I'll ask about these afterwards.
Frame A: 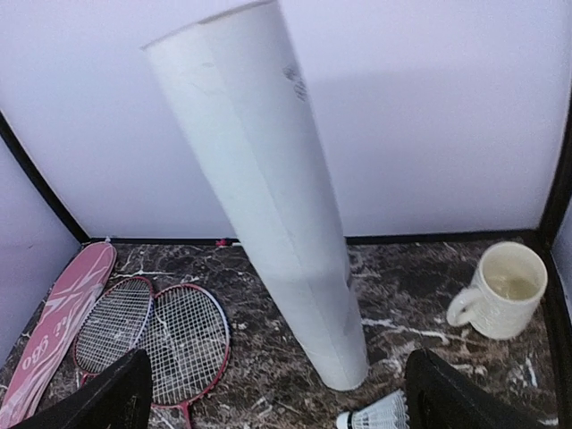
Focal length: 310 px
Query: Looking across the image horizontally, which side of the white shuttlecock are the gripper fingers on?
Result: left
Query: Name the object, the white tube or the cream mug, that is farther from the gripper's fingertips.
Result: the cream mug
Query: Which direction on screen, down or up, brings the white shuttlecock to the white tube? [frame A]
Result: up
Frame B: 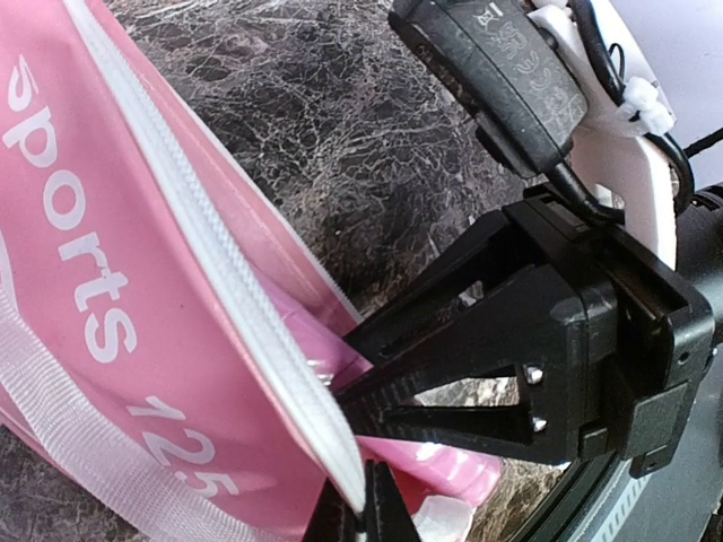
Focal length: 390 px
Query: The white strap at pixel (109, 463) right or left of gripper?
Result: left
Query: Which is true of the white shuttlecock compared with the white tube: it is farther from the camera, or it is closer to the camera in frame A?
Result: farther
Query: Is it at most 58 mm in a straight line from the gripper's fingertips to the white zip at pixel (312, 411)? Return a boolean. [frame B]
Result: true
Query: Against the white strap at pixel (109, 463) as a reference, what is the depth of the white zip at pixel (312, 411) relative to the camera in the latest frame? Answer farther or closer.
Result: closer
